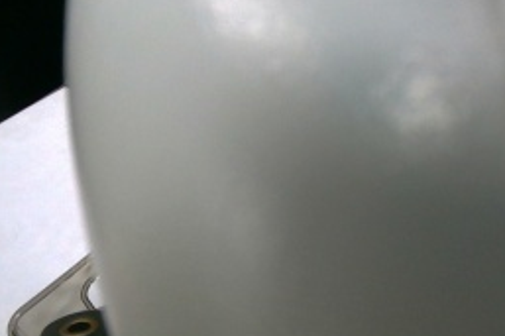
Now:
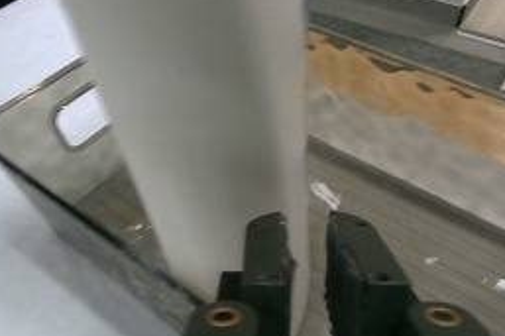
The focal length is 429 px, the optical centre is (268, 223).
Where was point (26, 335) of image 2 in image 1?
out of view
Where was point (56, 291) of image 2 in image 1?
out of view
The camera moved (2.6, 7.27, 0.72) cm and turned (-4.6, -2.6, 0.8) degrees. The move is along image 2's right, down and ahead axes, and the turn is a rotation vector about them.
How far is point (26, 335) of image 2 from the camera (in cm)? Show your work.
Same point in image 1: out of view, so can't triangulate
Depth by eye ~ 21.1 cm
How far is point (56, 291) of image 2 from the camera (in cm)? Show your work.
Same point in image 1: out of view, so can't triangulate
Depth by eye ~ 22.5 cm
